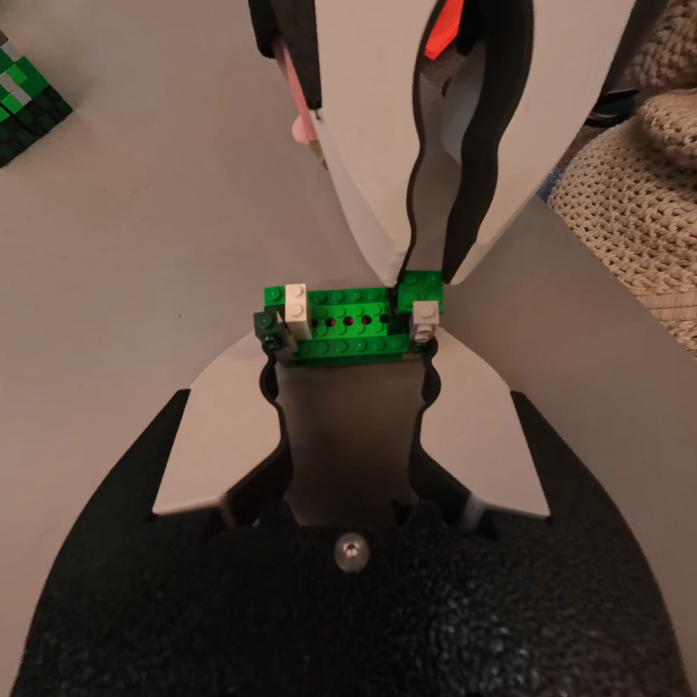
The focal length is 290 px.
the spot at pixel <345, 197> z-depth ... 8 centimeters
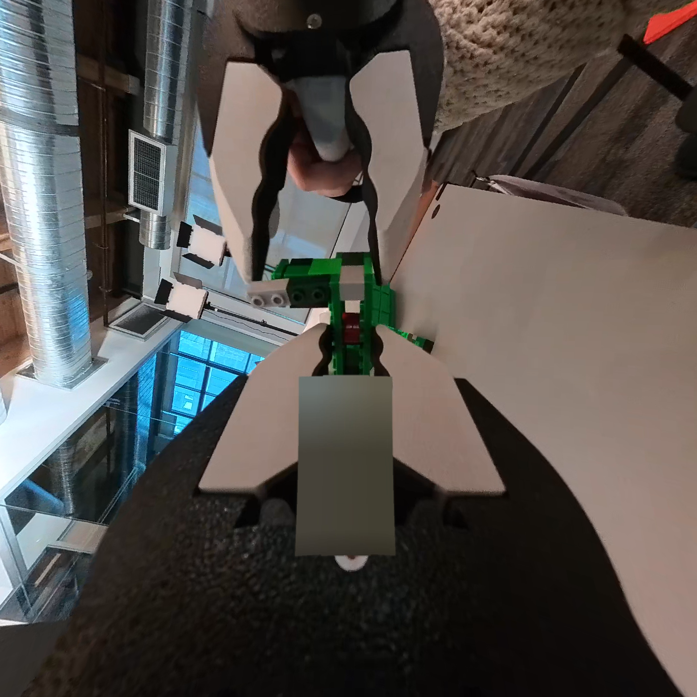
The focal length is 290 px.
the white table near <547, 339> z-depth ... 28 centimeters
